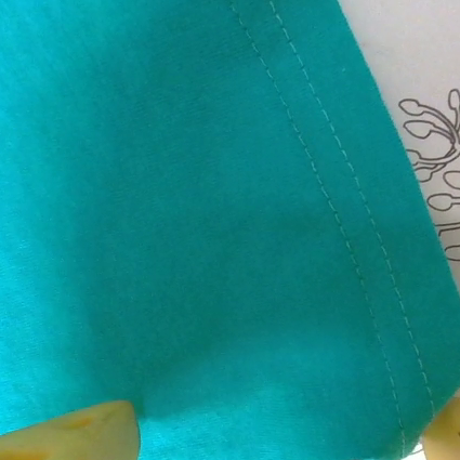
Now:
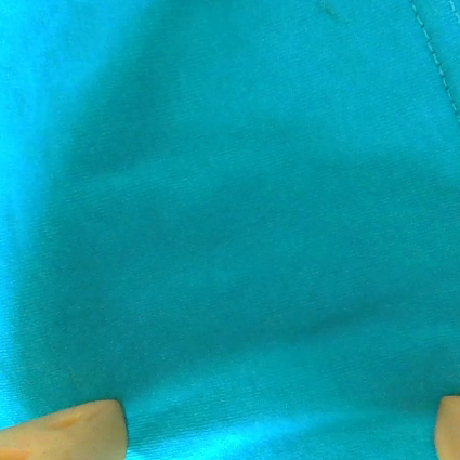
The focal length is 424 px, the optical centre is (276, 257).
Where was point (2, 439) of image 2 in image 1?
on the gripper
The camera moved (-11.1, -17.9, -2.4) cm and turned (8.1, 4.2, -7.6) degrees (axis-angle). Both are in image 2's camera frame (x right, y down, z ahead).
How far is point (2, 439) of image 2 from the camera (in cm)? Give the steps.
Same point in image 1: it moves with the camera, so can't triangulate
Depth by eye ≈ 7.2 cm
